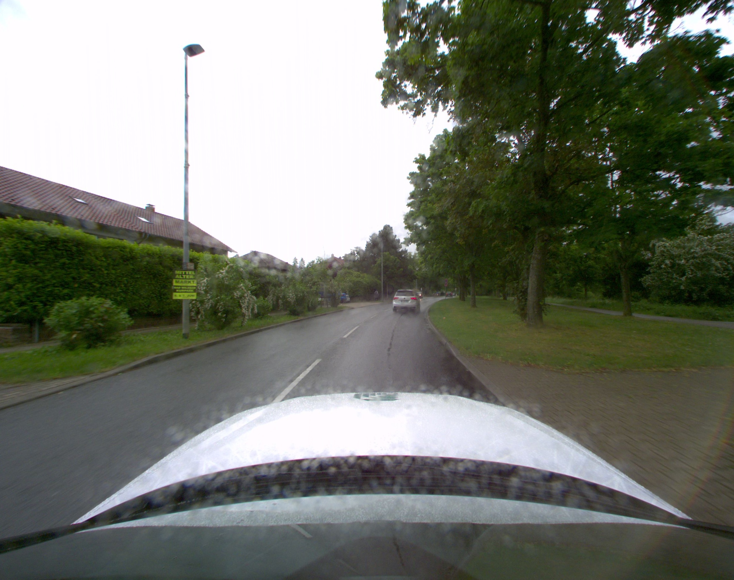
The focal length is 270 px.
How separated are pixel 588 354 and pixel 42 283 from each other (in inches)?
576

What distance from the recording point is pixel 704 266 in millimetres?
18475

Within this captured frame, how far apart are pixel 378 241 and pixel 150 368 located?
46.7m

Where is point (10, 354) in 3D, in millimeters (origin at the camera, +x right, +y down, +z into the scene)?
(-7972, 1431, 6050)

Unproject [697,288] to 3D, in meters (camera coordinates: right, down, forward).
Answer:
(21.87, -0.02, 18.49)

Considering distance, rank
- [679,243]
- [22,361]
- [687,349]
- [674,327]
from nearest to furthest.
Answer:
[22,361] < [687,349] < [674,327] < [679,243]

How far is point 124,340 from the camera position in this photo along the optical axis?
23.1 ft

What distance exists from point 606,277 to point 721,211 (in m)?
17.0

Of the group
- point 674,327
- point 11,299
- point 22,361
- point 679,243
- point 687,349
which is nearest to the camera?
point 22,361

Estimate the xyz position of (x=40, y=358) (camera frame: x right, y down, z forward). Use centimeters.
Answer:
(-651, 135, 539)

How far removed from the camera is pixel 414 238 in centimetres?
1776

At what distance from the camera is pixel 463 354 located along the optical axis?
6433mm

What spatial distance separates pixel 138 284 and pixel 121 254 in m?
1.23

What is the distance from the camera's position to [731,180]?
239 inches

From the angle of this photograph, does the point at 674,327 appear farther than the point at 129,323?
Yes

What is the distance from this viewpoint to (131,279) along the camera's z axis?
33.7 feet

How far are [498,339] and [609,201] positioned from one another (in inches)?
205

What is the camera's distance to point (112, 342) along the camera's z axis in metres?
6.81

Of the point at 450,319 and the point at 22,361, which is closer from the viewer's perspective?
the point at 22,361

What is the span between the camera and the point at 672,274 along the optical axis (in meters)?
20.0

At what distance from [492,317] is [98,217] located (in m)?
24.8

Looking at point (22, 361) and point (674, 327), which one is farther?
point (674, 327)

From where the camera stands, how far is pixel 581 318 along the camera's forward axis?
40.7 feet
